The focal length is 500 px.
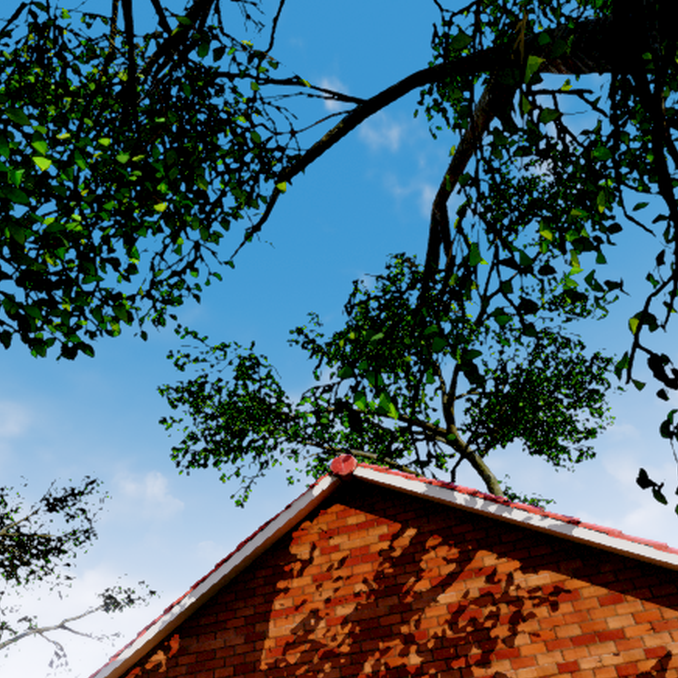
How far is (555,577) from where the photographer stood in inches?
242

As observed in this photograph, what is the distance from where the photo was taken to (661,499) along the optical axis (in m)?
2.52

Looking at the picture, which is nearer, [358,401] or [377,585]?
[358,401]

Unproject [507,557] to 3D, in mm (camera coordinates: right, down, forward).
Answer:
(2316, 3006, 6476)

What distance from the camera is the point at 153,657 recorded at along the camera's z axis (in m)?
7.22

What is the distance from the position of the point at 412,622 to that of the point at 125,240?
20.6ft

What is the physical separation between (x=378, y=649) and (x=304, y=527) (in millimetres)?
2102

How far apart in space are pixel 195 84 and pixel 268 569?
7330mm

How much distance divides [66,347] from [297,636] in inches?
218

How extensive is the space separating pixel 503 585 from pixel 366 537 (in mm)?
2051

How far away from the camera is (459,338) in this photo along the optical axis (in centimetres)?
273

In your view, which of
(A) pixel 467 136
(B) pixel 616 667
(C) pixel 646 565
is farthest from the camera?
(A) pixel 467 136

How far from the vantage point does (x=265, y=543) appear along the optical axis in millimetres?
7526

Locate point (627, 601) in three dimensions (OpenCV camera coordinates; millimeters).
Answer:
(3568, 3247, 5741)

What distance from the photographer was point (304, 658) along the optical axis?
21.4 ft

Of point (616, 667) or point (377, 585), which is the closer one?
point (616, 667)

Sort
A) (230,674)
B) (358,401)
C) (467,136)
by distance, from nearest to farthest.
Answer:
1. (358,401)
2. (230,674)
3. (467,136)

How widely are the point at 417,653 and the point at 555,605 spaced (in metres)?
1.89

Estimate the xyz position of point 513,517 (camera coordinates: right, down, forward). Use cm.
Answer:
(239, 245, 650)

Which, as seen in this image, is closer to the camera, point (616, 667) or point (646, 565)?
point (616, 667)

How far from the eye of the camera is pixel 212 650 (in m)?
6.99

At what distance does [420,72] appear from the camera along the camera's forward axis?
680 centimetres

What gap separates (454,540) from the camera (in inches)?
269
